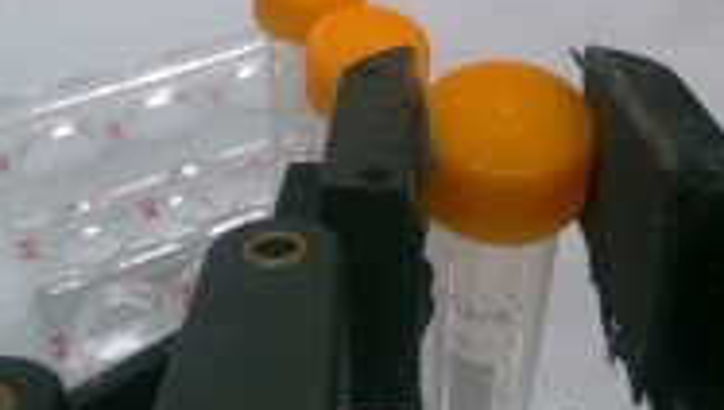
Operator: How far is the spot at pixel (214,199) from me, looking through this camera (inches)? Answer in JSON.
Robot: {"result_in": 7.2}
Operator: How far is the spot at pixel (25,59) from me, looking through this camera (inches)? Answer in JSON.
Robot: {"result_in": 12.1}
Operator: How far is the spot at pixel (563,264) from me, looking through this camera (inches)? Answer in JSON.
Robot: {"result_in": 10.2}
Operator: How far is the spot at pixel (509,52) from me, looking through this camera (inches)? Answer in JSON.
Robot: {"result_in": 12.7}
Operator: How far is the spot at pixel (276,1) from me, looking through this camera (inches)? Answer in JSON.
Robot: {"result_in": 5.8}
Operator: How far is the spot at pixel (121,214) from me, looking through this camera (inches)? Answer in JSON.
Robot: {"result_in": 7.0}
